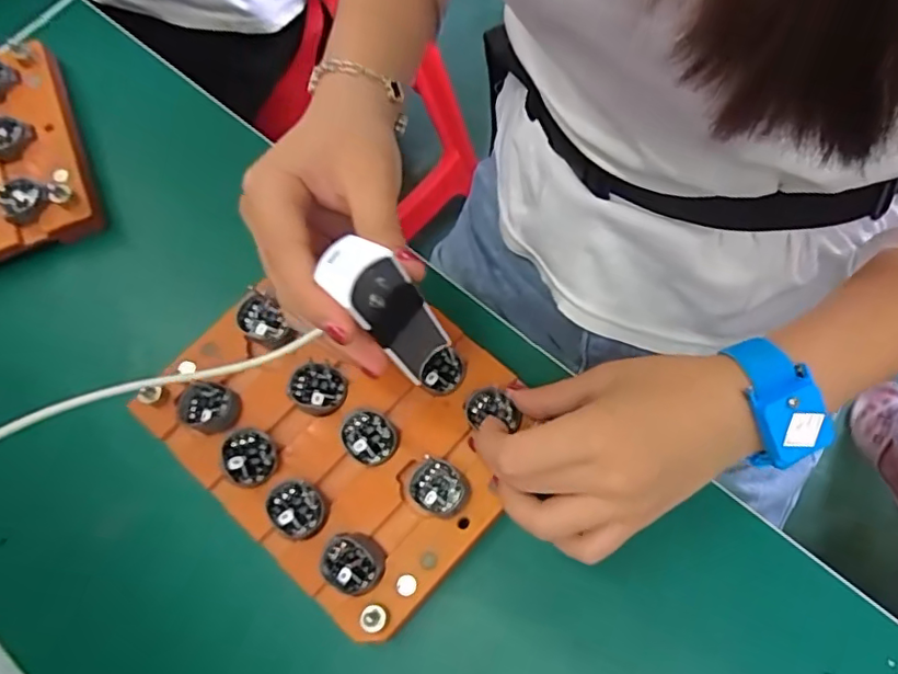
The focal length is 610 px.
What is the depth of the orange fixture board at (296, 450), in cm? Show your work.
Edges: (224, 312), (467, 554)
Actual size: about 18.0 cm
Size in pixels = sqrt((467 - 224)^2 + (554 - 312)^2) = 343 px
Distance = focal length * actual size / size in pixels = 610 * 18.0 / 343 = 32.0 cm
